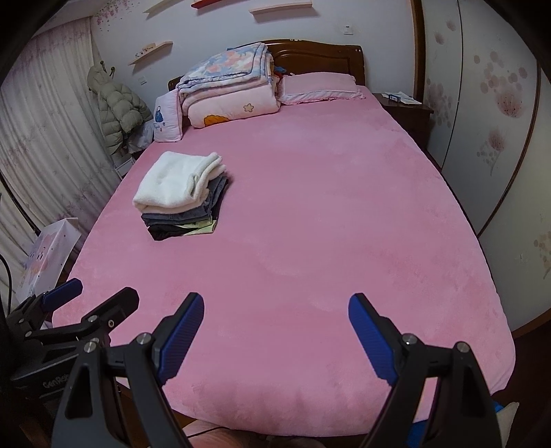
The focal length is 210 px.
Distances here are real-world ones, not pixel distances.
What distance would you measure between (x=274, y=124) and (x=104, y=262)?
1.14m

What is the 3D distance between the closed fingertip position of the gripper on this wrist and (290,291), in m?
0.37

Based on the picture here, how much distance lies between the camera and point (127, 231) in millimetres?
767

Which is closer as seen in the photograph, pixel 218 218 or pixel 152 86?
pixel 218 218

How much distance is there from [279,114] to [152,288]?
1227mm

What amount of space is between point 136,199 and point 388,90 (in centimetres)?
219.6

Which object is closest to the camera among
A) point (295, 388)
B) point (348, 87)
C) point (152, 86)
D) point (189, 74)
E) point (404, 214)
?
point (295, 388)

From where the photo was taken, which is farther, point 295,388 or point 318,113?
point 318,113

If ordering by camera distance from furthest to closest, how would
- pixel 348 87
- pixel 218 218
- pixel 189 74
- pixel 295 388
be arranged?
pixel 348 87 → pixel 189 74 → pixel 218 218 → pixel 295 388

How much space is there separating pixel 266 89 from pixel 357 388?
1497 millimetres

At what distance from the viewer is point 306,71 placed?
137.9cm

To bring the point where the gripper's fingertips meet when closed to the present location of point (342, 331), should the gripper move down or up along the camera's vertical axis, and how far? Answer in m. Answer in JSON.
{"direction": "down", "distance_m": 0.164}

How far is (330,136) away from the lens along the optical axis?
0.93m

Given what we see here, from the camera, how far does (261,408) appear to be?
12.63 inches

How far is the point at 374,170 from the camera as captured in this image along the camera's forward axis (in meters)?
0.71

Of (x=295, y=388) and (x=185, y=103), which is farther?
(x=185, y=103)

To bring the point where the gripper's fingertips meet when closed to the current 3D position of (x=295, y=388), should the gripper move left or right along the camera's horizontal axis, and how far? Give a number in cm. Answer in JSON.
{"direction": "right", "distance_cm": 4.0}

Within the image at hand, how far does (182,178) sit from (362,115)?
42.22 inches

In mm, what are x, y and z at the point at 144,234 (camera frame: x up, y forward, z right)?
(8, 729, -522)

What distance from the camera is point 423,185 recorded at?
2.039 feet

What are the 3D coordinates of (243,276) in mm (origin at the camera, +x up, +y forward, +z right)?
(-103, 539, -82)

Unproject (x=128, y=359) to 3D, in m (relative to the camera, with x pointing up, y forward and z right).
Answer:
(-0.054, 0.064, -0.064)

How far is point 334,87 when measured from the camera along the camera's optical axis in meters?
1.24

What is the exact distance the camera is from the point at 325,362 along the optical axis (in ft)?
1.20

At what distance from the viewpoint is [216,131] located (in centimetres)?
120.9

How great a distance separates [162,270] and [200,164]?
380 mm

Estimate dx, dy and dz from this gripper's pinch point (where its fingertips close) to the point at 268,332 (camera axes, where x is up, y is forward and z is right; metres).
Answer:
(-0.174, 0.303, -0.016)
